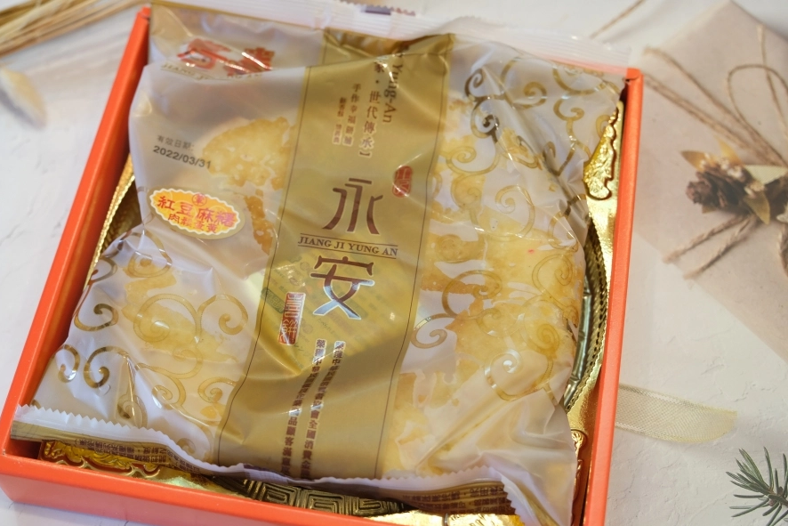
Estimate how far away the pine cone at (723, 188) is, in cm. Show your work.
Edge pixels: (689, 182), (751, 182)
Physical size ≈ 3.0 cm
Size in pixels = 751 - 689 = 62 px
Focal length ≈ 1190 px
Distance from the camera = focal length · physical size / size in pixels = 1190 · 3.0 / 62 = 57.6 cm
